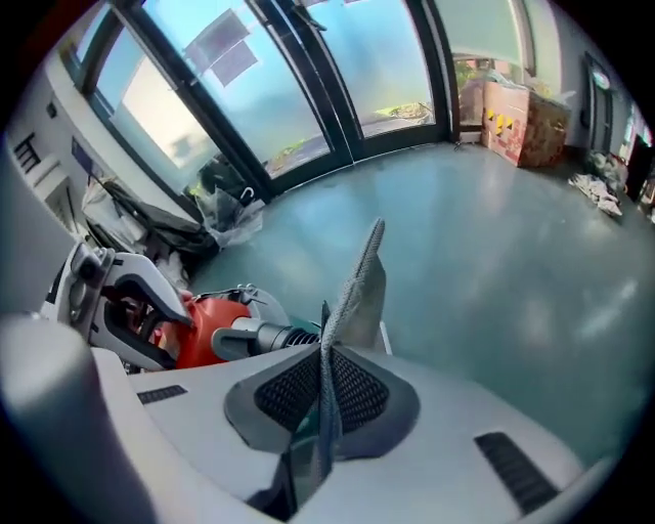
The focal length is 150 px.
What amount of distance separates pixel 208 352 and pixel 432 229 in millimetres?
754

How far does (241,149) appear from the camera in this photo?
3.261ft

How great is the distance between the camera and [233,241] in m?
1.148

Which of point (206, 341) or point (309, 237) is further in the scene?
point (309, 237)

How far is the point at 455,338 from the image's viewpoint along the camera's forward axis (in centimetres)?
35.9

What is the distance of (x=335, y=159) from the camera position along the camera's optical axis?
1.081 m

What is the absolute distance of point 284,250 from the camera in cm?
87.0

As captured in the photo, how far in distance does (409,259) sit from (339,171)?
94.2 cm

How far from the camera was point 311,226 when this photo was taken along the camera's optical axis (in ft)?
2.888

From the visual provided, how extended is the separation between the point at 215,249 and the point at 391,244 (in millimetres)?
1464

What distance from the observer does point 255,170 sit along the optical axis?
3.786ft

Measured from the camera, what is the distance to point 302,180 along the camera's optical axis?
48.43 inches

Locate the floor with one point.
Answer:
(491,266)

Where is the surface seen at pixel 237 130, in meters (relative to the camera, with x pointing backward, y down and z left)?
(-0.863, -1.026, 0.692)

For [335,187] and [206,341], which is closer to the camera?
[206,341]

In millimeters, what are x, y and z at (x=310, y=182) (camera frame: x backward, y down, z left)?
(-1198, -679, 146)

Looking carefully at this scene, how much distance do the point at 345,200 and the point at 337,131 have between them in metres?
0.567

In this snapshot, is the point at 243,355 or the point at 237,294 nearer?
the point at 243,355
